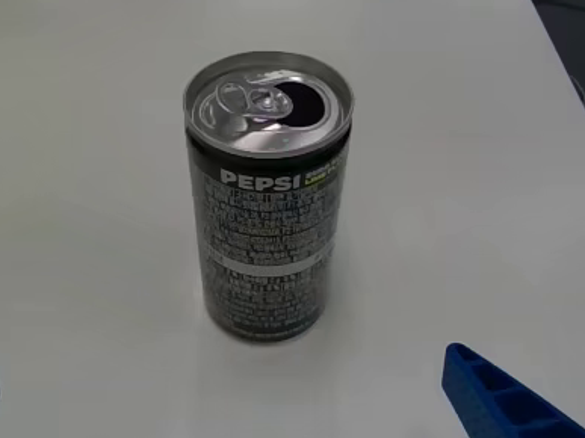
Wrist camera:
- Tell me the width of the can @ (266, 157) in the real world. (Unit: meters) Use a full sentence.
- The breadth of the can @ (266, 157) is about 0.047 meters.
